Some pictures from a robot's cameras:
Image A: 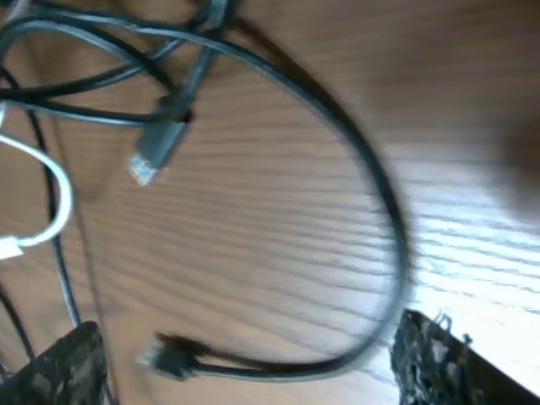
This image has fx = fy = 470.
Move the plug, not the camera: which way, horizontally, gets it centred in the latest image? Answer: Right
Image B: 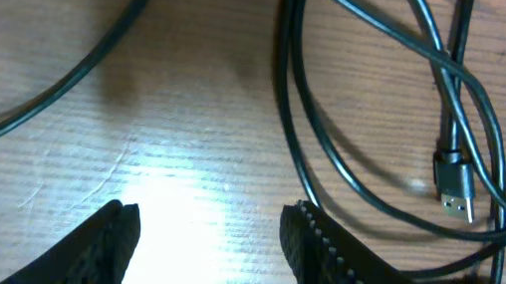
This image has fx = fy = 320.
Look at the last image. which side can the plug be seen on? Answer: Right
